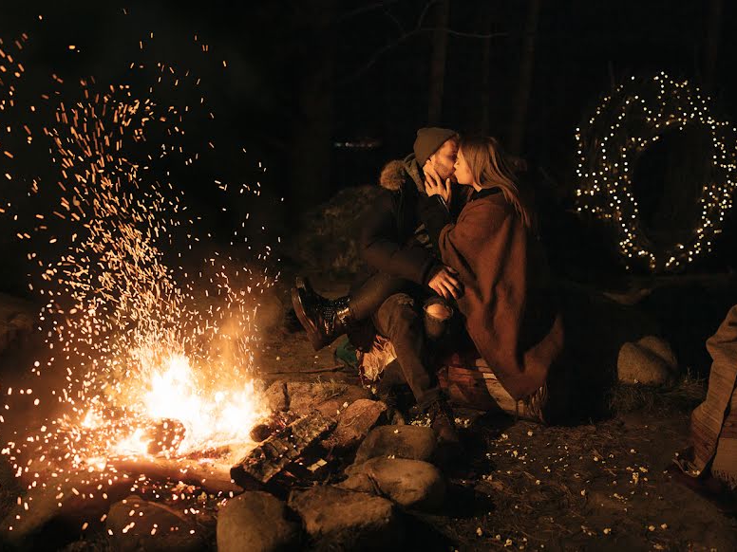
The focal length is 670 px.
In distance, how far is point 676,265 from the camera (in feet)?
26.9

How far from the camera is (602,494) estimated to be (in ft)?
12.5

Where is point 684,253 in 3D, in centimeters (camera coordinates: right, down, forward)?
(387, -27, 820)

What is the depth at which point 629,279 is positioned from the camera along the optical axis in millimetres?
8277

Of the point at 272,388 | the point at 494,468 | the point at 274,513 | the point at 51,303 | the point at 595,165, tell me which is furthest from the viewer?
the point at 595,165

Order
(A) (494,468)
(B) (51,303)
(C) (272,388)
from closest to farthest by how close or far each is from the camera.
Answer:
(A) (494,468), (C) (272,388), (B) (51,303)

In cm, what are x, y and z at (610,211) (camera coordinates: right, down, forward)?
(286, -76, 791)

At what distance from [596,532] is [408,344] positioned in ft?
5.13

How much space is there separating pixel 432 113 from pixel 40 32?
5158 millimetres

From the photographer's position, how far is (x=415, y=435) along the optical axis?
3982mm

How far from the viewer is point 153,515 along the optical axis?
3.34m

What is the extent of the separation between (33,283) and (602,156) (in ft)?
21.5

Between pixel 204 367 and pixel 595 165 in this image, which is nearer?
pixel 204 367

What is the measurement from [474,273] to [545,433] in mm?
1195

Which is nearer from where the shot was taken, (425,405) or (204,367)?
(425,405)

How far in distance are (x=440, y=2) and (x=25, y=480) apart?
25.6 ft

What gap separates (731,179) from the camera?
26.9 ft

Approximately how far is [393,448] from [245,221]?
6.35 metres

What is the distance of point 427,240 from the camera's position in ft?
15.7

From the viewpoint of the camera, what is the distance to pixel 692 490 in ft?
12.3

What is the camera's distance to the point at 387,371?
4.93m

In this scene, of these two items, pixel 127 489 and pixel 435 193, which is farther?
pixel 435 193

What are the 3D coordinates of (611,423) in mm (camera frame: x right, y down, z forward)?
(1675, 1019, 4615)
